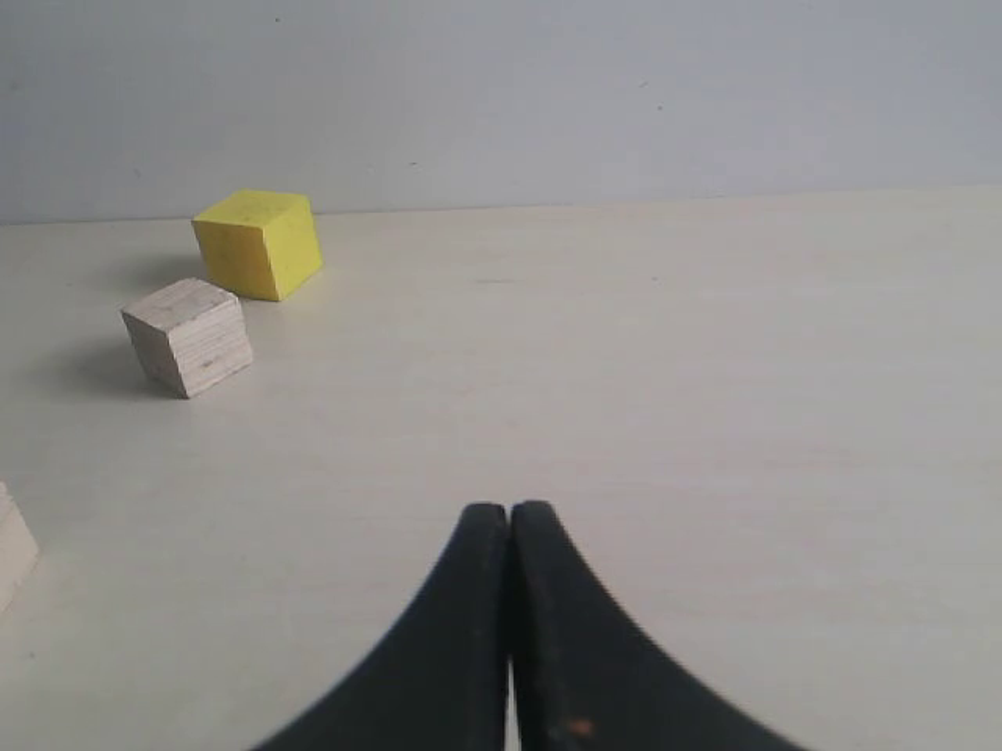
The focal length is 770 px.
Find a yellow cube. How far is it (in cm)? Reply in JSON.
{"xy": [259, 243], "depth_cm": 54.5}
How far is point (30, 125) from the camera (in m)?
0.679
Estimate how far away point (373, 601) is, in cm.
33.8
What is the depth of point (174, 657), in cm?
32.1
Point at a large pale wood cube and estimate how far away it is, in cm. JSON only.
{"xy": [185, 329], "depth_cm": 45.6}
